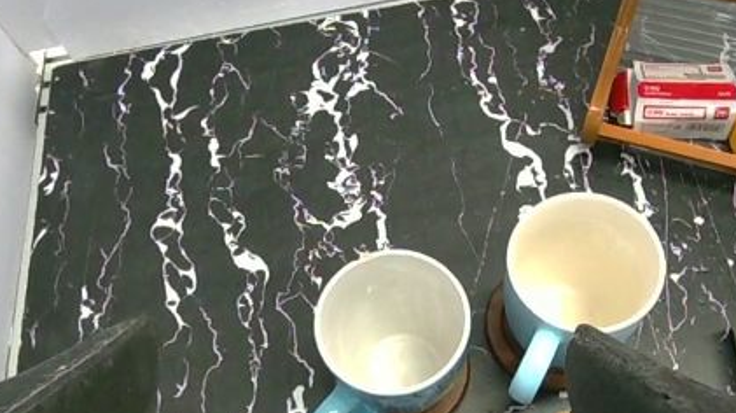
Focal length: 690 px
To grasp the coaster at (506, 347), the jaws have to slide right.
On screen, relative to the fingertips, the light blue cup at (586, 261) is higher.
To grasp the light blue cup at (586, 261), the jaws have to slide right.
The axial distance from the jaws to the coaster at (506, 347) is 16.0 cm.
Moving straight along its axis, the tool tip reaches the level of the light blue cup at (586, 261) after 18.1 cm.
